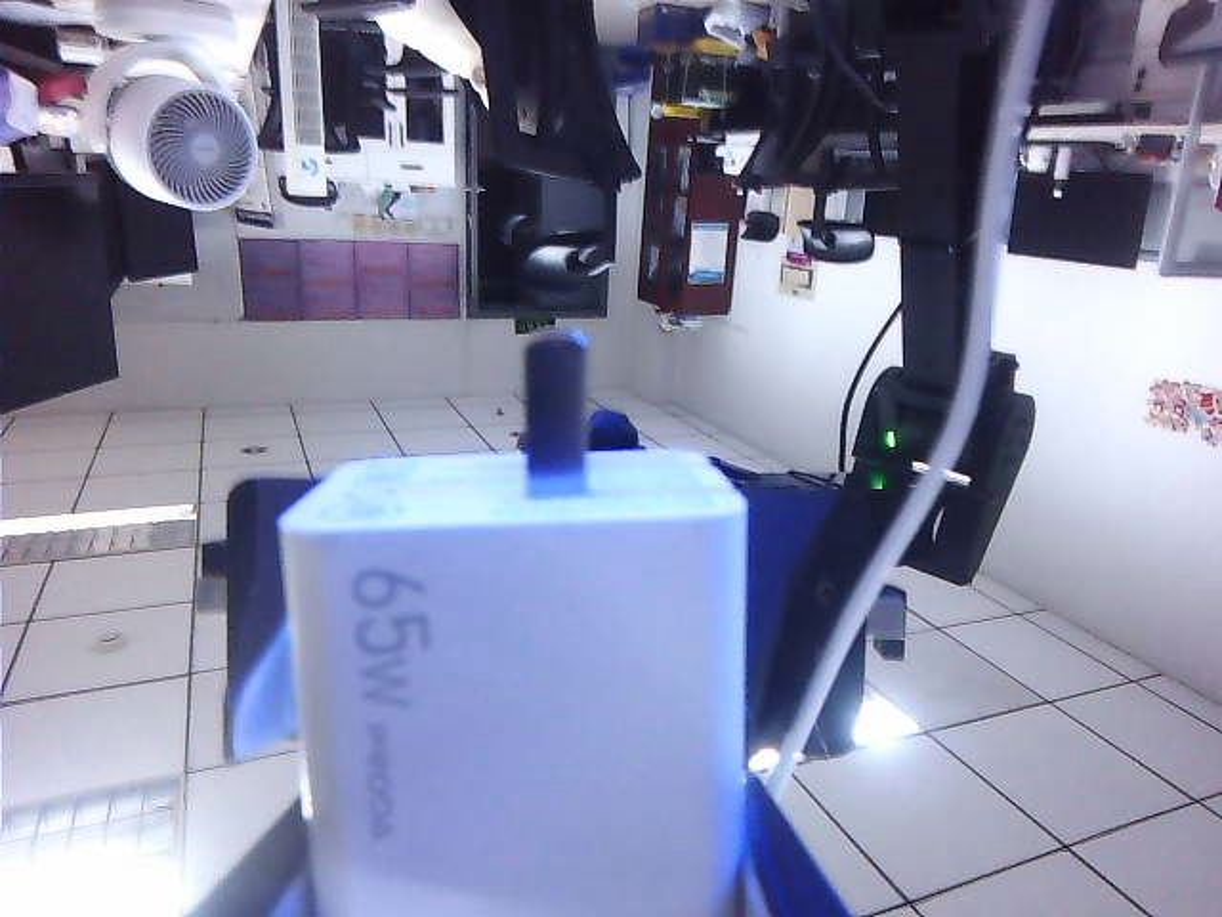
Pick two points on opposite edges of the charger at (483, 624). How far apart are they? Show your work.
True size ≈ 4.1 cm
Opposite edges: (291, 624), (745, 624)
Apparent size = 745 − 291 = 454 px
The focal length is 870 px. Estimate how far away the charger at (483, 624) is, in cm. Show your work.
Depth = focal length × true size ÷ apparent size = 870 × 4.1 ÷ 454 = 7.9 cm
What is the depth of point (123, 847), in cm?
239.1
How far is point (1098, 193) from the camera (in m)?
3.55
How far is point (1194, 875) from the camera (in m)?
2.59
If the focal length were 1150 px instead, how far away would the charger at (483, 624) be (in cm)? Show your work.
Depth = focal length × true size ÷ apparent size = 1150 × 4.1 ÷ 454 = 10.4 cm
